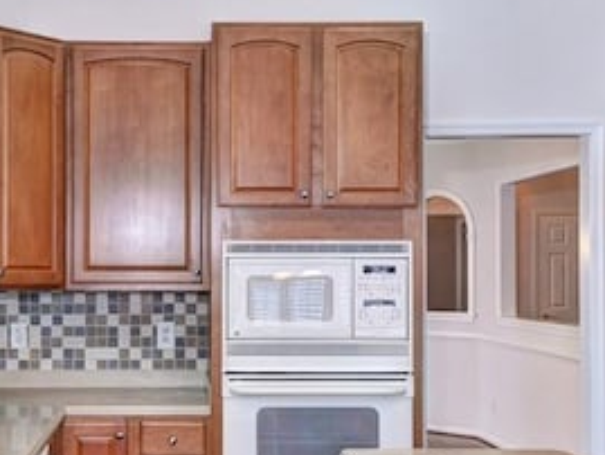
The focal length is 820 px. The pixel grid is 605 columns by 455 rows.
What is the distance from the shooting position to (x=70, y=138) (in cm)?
334

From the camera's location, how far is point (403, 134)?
3329mm

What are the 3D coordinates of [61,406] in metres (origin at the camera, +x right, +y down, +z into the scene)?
(-0.94, 0.70, 3.06)

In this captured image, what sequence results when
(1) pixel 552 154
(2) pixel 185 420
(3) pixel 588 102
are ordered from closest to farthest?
(2) pixel 185 420
(3) pixel 588 102
(1) pixel 552 154

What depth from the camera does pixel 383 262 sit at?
3.26m

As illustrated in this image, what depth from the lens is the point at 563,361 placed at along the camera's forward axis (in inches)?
221

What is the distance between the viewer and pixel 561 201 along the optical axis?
6166 millimetres

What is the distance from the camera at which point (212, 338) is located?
3164 mm

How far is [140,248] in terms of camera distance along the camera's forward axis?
3352 mm

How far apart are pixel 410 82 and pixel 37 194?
1.53m

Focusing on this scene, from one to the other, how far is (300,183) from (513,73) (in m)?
1.21

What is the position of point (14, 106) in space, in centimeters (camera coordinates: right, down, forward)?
(-114, -48, 316)

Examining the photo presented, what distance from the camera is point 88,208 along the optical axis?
10.9 feet

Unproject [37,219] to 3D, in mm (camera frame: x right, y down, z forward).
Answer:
(-1063, -35, 3182)

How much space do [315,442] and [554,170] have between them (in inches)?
137

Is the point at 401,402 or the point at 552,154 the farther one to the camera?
the point at 552,154

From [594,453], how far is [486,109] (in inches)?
62.2

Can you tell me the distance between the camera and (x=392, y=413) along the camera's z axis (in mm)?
3228

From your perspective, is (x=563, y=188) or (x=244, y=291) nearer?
(x=244, y=291)

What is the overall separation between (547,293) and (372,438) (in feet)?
10.8

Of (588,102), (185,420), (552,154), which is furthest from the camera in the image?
(552,154)

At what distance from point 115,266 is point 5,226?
1.60 ft

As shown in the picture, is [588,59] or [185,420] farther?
[588,59]
